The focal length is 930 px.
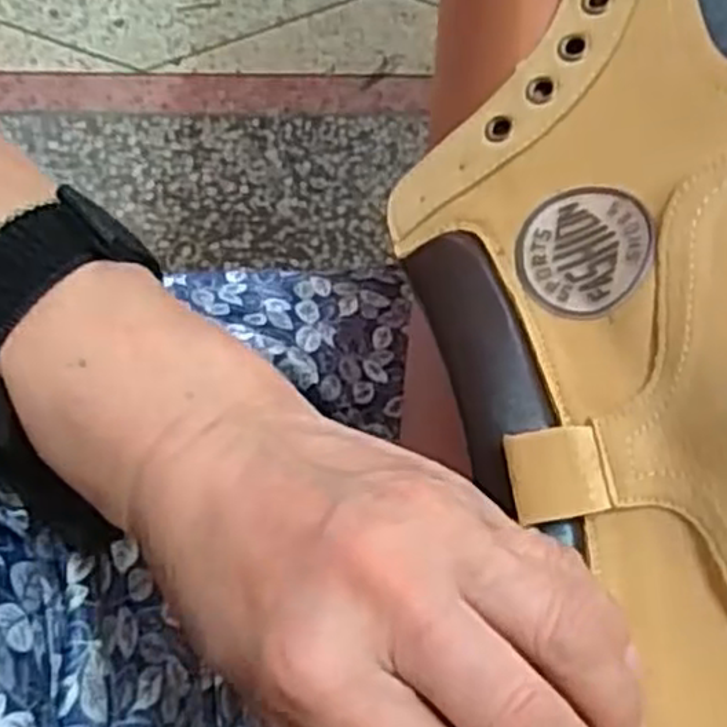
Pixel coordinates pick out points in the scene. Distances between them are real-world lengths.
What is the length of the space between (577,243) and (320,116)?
3.264 feet

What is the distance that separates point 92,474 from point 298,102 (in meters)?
1.051

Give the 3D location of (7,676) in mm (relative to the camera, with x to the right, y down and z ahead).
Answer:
(-77, 70, 211)

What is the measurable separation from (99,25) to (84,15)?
25mm

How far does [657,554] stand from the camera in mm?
230

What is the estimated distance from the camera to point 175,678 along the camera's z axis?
0.305 metres

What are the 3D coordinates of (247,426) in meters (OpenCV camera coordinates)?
(-0.027, 0.016, 0.226)

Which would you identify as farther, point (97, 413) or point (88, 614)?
point (88, 614)

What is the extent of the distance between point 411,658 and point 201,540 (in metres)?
0.056

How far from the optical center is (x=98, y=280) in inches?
9.49

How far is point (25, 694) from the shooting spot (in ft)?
0.703

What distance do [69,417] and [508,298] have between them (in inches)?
4.59

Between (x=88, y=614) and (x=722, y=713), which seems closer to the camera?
(x=722, y=713)

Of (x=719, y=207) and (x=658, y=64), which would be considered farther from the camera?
(x=658, y=64)

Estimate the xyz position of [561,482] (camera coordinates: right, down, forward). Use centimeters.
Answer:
(4.8, 2.9, 21.8)

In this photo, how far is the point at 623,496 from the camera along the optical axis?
229mm

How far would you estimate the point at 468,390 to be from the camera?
9.65 inches

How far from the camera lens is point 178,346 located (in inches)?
9.36

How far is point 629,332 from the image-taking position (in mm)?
239

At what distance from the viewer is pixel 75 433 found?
228mm
